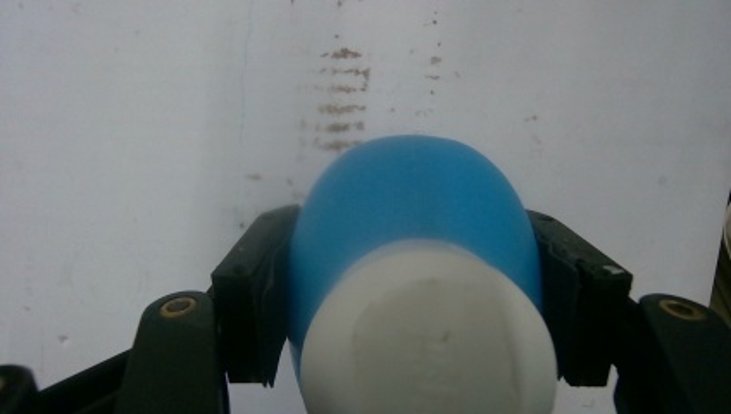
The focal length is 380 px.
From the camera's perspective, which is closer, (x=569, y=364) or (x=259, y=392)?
(x=569, y=364)

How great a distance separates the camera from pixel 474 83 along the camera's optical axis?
0.742 ft

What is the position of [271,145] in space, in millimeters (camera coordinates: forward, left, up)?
(235, 59, 39)

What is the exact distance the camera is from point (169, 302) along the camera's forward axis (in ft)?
0.233

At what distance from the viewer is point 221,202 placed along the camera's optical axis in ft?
0.786

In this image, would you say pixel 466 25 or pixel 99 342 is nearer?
pixel 466 25

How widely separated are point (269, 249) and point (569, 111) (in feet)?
0.698

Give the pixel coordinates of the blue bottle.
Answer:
(412, 199)

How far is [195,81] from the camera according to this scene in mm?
236

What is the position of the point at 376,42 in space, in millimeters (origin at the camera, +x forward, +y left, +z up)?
(228, -7, 101)

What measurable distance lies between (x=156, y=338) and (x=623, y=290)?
85 mm

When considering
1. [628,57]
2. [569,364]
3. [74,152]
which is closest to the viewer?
[569,364]

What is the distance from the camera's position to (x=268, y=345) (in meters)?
0.078

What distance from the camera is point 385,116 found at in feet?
0.756

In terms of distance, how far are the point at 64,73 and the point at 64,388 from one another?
0.851ft

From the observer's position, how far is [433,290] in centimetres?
6.1

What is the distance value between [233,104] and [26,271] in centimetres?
18.3

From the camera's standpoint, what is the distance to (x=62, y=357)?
0.254 m
